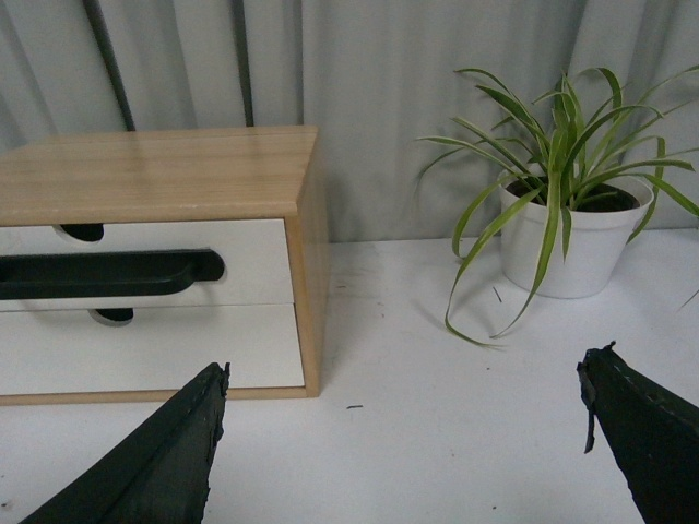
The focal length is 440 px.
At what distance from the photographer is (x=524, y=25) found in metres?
0.549

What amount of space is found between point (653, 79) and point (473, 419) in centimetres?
51.0

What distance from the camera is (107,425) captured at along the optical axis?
1.365ft

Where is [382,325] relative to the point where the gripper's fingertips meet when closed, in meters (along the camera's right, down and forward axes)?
(0.032, 0.050, 0.436)

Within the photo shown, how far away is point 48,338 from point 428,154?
20.13 inches

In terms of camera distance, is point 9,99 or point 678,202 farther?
point 9,99

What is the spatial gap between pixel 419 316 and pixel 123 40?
1.610 ft

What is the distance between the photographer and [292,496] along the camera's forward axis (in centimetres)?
35.0

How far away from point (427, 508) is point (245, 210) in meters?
0.270

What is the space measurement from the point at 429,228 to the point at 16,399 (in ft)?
1.893

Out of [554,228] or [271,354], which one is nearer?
[271,354]

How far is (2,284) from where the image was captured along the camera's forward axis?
13.19 inches

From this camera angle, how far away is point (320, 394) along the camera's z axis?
440 mm

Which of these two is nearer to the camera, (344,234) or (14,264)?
(14,264)

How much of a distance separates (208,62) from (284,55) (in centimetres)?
9.4

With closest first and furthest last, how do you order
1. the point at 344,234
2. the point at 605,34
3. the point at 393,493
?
1. the point at 393,493
2. the point at 605,34
3. the point at 344,234

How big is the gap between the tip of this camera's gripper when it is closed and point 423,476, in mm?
305

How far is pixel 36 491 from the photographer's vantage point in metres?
0.362

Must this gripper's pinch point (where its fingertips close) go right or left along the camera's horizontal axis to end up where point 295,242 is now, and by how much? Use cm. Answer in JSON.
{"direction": "left", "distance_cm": 5.0}

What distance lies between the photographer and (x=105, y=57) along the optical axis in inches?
21.53

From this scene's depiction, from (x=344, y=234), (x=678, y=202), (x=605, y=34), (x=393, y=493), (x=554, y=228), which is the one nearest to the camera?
(x=393, y=493)

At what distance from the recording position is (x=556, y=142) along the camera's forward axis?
49.9 cm

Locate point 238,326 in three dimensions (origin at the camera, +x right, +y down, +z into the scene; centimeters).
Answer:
(-9.9, 5.3, 38.5)

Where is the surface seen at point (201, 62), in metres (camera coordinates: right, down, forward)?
(-0.182, -0.252, 0.530)

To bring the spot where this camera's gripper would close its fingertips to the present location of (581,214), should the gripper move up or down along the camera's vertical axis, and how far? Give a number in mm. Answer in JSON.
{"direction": "up", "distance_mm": 83}

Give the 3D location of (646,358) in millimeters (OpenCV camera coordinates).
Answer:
(324, 100, 471)

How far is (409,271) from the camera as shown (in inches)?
25.32
